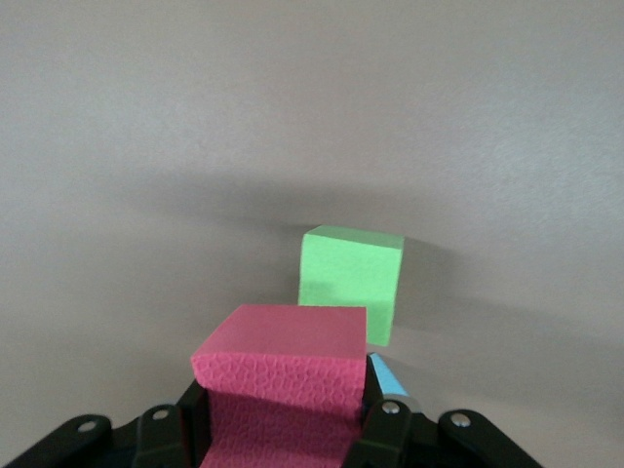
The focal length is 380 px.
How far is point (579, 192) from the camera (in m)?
0.238
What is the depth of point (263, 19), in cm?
27.6
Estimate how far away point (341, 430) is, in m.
0.124
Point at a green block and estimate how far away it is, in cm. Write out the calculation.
Position in the image: (349, 265)
Endpoints: (300, 277), (396, 291)
Size in pixels = √((396 − 300)² + (291 − 277)²) = 97 px
Physical size ≈ 5.8 cm
Distance from the camera = focal length × physical size / size in pixels = 380 × 5.8 / 97 = 22.7 cm
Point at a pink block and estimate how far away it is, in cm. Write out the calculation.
Position in the image: (280, 370)
Endpoints: (204, 386), (363, 386)
Size in pixels = 363 − 204 = 159 px
Physical size ≈ 5.6 cm
Distance from the camera = focal length × physical size / size in pixels = 380 × 5.6 / 159 = 13.4 cm
